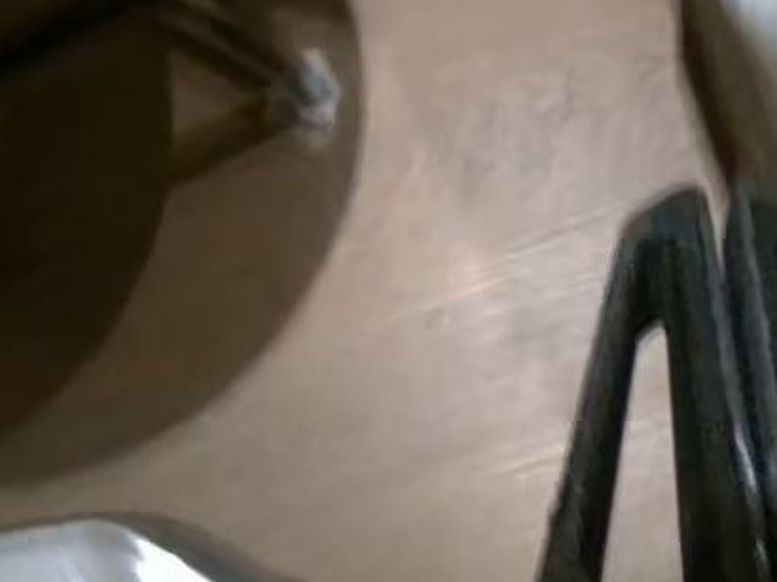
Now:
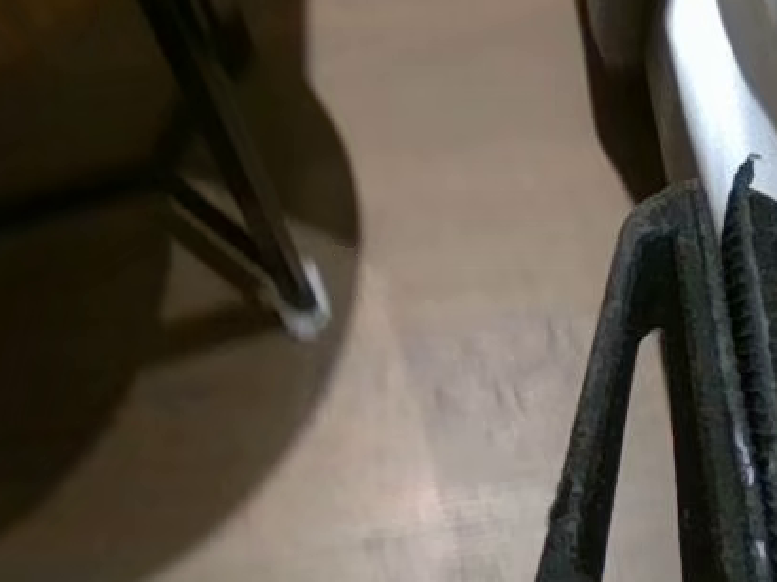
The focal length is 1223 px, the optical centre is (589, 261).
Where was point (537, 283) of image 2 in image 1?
[547, 31]
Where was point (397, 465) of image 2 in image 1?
[440, 239]
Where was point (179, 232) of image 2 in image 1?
[173, 42]
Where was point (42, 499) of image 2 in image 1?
[102, 332]
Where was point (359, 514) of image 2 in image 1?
[410, 296]
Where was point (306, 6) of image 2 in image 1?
out of view
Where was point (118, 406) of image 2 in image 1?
[153, 230]
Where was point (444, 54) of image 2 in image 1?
out of view
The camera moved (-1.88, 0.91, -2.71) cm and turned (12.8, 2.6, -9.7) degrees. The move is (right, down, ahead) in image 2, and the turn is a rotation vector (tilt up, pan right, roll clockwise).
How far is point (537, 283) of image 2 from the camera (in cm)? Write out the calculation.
Match in image 1: (547, 31)
Lens distortion: small
Without the rotation = (547, 31) rotated by (-12.8, -2.6, 9.7) degrees = (508, 297)
Disparity in x = 508 - 537 = -29 px
Pixels from centre = 508 - 589 = -81 px
Depth = (focal length × move right - pixels from centre × move ahead) / disparity = (1223 × (-1.88) - (-81) × (-2.71)) / (-29) = (-2299.24 - 219.51) / (-29) = -2518.75 / (-29) = 86.9 cm
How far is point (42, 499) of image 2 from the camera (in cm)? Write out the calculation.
Match in image 1: (102, 332)
Lens distortion: small
Without the rotation = (102, 332) rotated by (-12.8, -2.6, 9.7) degrees = (-9, 523)
Disparity in x = -9 - 42 = -51 px
Pixels from centre = -9 - 589 = -598 px
Depth = (focal length × move right - pixels from centre × move ahead) / disparity = (1223 × (-1.88) - (-598) × (-2.71)) / (-51) = (-2299.24 - 1620.58) / (-51) = -3919.82 / (-51) = 76.9 cm
